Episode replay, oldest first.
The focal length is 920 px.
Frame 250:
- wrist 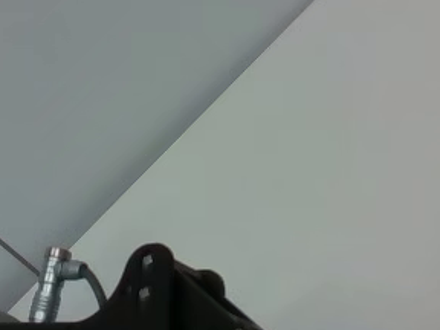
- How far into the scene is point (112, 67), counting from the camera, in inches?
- 28.6 inches
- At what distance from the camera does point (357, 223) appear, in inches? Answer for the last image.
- 22.2 inches
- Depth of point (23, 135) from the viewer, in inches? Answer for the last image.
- 28.0 inches
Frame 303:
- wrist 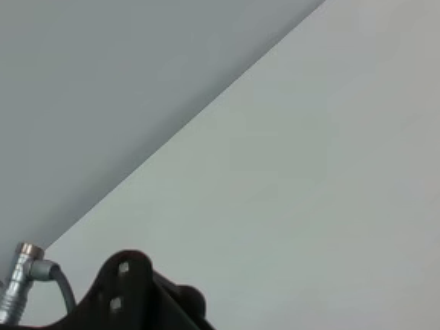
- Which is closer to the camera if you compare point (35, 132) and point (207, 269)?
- point (207, 269)
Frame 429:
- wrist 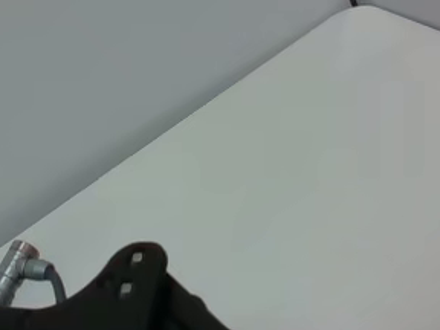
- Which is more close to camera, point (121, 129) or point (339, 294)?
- point (339, 294)
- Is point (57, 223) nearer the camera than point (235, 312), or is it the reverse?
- point (235, 312)
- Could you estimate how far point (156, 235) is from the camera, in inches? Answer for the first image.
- 26.6 inches
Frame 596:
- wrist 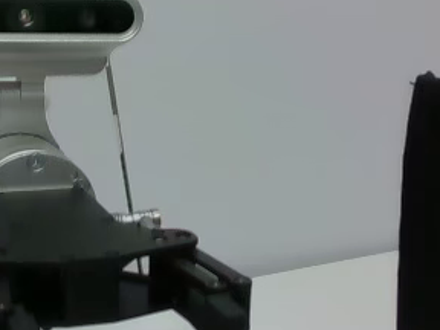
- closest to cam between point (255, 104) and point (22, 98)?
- point (22, 98)
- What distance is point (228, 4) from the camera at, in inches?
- 32.7 inches
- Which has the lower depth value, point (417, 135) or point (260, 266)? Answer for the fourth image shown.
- point (417, 135)
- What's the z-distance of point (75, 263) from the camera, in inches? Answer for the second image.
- 26.8 inches
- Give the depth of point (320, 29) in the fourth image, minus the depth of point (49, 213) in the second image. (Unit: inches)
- 4.5 inches
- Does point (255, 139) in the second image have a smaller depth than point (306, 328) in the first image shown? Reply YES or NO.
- NO
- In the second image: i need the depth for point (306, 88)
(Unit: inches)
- 27.0 inches
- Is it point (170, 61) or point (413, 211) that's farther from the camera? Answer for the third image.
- point (170, 61)
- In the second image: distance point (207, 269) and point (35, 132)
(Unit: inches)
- 7.8 inches
